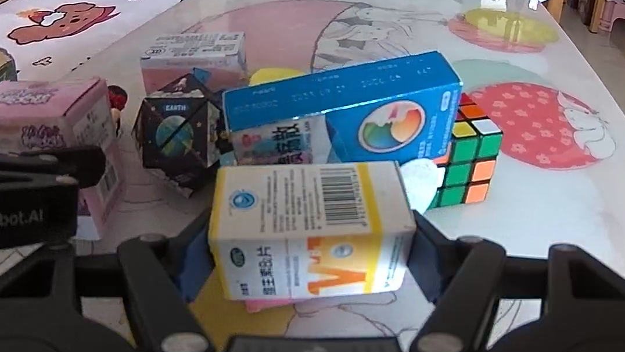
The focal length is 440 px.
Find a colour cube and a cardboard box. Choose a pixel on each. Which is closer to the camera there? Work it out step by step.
Colour cube: at (469, 164), depth: about 21.9 cm
Cardboard box: at (291, 232), depth: about 11.0 cm
Depths: 11.0 < 21.9
Answer: cardboard box
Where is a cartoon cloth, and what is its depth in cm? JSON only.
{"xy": [549, 130], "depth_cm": 30.1}
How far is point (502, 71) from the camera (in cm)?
39.0
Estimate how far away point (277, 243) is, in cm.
10.9
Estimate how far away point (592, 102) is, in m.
0.340
